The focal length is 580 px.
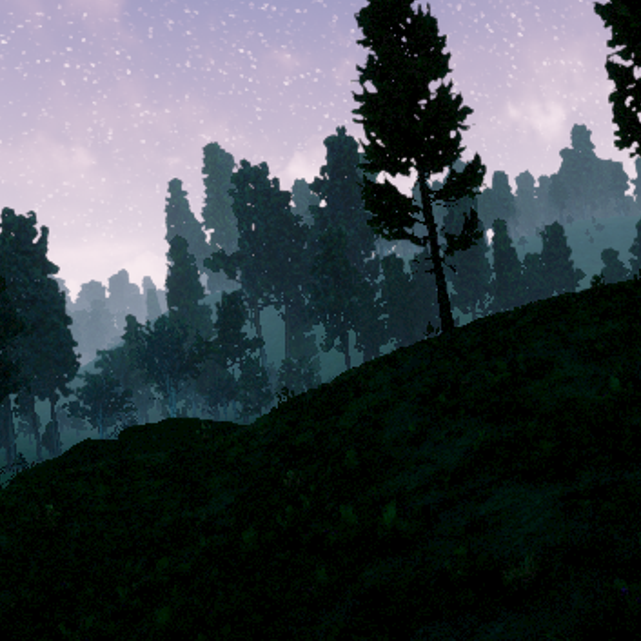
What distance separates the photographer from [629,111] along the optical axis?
16292mm

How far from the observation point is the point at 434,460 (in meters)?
10.8

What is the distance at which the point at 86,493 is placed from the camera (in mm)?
17899

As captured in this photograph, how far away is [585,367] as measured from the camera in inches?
451

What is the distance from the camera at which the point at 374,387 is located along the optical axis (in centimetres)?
1801

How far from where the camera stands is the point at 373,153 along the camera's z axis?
2274cm

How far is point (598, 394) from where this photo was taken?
32.1 ft

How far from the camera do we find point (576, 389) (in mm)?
10577

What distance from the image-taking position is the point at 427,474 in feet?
33.4
